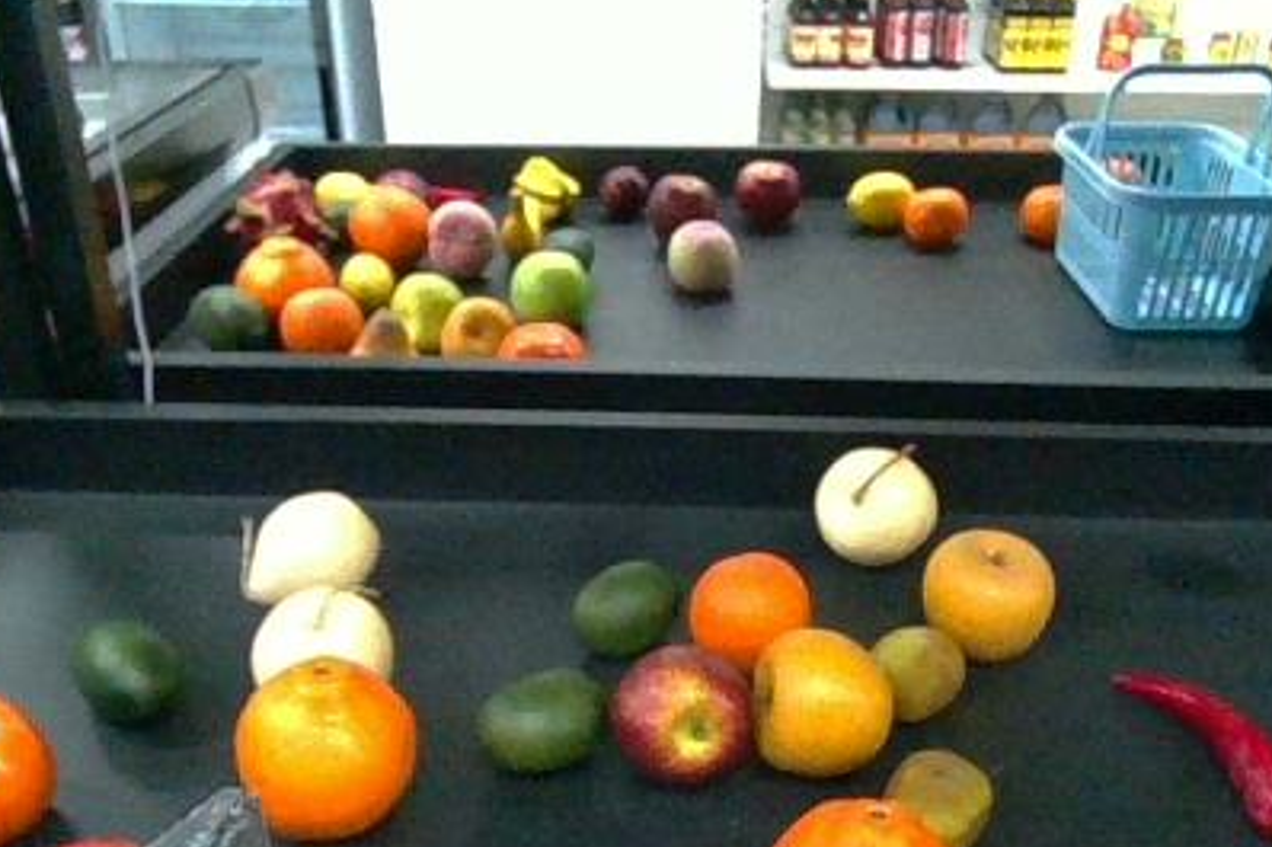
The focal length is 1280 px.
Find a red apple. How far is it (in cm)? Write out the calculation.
Location: (682, 714)
Edge pixels: (612, 715), (749, 715)
Apparent size = 749 - 612 = 137 px
Real size ~ 7.6 cm
Distance from the camera = focal length * real size / apparent size = 1280 * 7.6 / 137 = 71.0 cm
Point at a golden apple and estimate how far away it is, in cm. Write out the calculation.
Location: (989, 596)
Edge pixels: (936, 546), (1040, 635)
Apparent size = sqrt((1040 - 936)**2 + (635 - 546)**2) = 137 px
Real size ~ 8.8 cm
Distance from the camera = focal length * real size / apparent size = 1280 * 8.8 / 137 = 82.2 cm
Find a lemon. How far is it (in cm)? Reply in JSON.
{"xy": [826, 701], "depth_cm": 70.1}
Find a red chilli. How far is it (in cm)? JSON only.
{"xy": [1219, 739], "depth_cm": 74.6}
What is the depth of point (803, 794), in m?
0.71
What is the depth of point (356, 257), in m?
1.31
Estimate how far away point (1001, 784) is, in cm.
72.7
